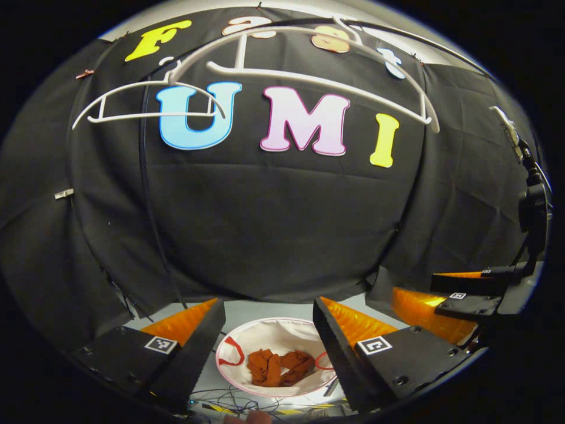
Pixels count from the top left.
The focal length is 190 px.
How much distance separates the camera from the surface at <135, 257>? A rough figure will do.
71cm
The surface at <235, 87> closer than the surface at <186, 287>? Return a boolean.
true
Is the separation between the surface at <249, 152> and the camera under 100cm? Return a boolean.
true
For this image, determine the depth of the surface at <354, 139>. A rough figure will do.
68cm
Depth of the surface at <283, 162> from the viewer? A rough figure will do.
65cm
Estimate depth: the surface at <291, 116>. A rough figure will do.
60cm
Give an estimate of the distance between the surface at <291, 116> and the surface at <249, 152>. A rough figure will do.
21cm
